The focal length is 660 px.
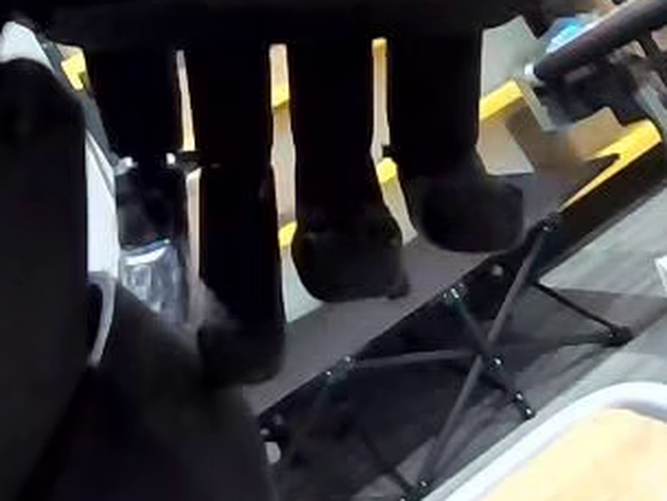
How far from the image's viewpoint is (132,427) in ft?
0.26

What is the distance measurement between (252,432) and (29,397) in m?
0.04

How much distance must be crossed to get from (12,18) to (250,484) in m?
0.07

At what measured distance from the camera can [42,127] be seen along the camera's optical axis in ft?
0.20

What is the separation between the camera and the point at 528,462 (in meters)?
0.46

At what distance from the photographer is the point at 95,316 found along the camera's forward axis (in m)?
0.08

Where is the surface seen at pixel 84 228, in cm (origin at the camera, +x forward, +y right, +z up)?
(6.9, -2.7, 0.2)

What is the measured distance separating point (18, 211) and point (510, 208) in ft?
0.30

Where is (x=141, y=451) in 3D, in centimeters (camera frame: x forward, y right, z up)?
(8.0, -2.3, -2.4)

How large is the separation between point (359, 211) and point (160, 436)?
0.173 feet

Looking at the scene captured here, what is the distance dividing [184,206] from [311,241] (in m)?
0.02

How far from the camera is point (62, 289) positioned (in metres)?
0.07

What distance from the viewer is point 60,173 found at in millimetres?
64

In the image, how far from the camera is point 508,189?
0.417 ft

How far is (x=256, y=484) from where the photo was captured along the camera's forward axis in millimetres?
94

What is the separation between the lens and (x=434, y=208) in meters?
0.12

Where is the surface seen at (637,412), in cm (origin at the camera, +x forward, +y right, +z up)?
(46.8, 18.8, -10.0)
